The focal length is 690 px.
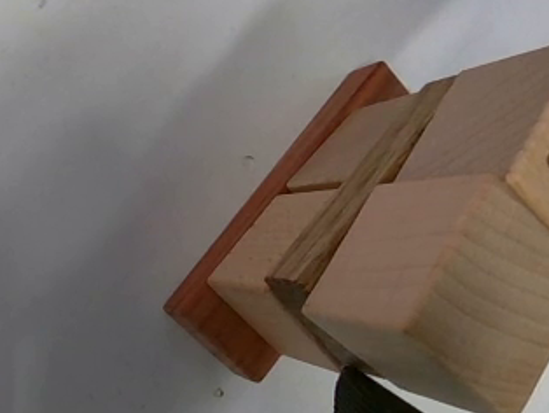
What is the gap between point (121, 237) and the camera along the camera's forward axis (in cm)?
17.2

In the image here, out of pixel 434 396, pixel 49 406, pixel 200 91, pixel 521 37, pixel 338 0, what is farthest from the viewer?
pixel 521 37

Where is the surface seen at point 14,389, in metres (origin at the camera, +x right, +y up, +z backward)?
(-0.063, -0.044, -0.157)

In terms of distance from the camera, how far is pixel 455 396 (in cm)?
11.5

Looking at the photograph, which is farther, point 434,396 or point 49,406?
point 49,406

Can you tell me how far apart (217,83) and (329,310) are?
0.088 metres

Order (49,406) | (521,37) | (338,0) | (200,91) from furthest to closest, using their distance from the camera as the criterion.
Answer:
(521,37)
(338,0)
(200,91)
(49,406)

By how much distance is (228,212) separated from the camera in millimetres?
187

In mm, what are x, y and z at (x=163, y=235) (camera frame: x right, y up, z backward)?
(-29, -8, -177)

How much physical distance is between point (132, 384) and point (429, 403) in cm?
9.9

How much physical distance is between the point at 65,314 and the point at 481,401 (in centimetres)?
10.0

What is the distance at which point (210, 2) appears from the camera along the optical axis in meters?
0.187

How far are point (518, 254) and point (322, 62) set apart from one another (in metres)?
0.105

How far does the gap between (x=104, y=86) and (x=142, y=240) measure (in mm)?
40

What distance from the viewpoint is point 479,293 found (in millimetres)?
110

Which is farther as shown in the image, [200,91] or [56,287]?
[200,91]

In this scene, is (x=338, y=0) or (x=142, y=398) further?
(x=338, y=0)

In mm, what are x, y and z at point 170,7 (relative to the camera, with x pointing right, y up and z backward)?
(-27, 51, -181)

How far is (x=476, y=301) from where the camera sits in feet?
0.359

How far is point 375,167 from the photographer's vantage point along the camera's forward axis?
14.5 centimetres

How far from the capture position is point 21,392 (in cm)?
15.7

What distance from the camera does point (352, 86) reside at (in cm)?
19.8

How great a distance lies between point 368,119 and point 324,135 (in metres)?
0.017
